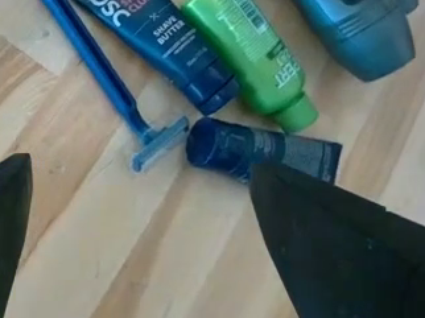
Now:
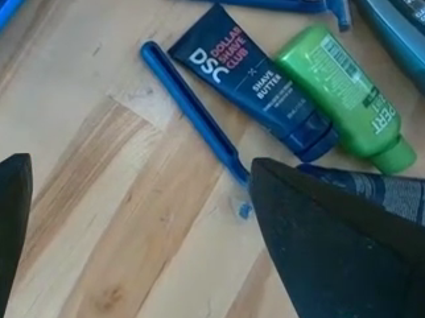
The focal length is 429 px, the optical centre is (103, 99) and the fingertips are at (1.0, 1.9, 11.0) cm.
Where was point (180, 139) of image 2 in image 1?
[77, 86]
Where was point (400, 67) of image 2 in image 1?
[307, 22]
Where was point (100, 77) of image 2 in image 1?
out of view
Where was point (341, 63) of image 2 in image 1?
[247, 13]
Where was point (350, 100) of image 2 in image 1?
[254, 52]
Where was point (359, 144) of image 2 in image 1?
[261, 98]
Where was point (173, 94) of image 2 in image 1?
[71, 38]
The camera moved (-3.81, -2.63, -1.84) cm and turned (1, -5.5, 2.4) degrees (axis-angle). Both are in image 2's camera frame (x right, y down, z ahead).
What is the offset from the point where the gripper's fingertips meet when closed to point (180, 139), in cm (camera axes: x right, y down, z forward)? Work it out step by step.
Match in image 1: (77, 86)
Lens distortion: small
Corrected for the turn = (77, 86) rotated by (-1, 5.5, -2.4) degrees = (118, 94)
Shift in x = 118 − 180 = -62 px
Pixels from centre = 118 − 103 = 15 px
Depth = (focal length × move right − pixels from centre × move ahead) ÷ shift = (429 × (-3.81) − 15 × (-1.84)) ÷ (-62) = (-1634.49 − (-27.6)) ÷ (-62) = -1606.89 ÷ (-62) = 25.9 cm
Right of the camera = (x − centre x) × depth ÷ focal length = (180 − 103) × 25.9 ÷ 429 = 4.6 cm
Down from the camera = (y − centre y) × depth ÷ focal length = (139 − 99) × 25.9 ÷ 429 = 2.4 cm
Offset = (right, down, depth) − fingertips = (4.6, 2.4, 25.9) − (1.0, 1.9, 11.0) = (3.6, 0.5, 14.9) cm
Between the fingers? no
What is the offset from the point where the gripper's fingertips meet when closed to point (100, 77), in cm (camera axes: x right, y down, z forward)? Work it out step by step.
Match in image 1: out of view, so can't triangulate
Depth ≈ 25.6 cm
Right of the camera = (x − centre x) × depth ÷ focal length = (100 − 103) × 25.6 ÷ 429 = -0.2 cm
Down from the camera = (y − centre y) × depth ÷ focal length = (77 − 99) × 25.6 ÷ 429 = -1.3 cm
Offset = (right, down, depth) − fingertips = (-0.2, -1.3, 25.6) − (1.0, 1.9, 11.0) = (-1.2, -3.2, 14.6) cm
Between the fingers? no
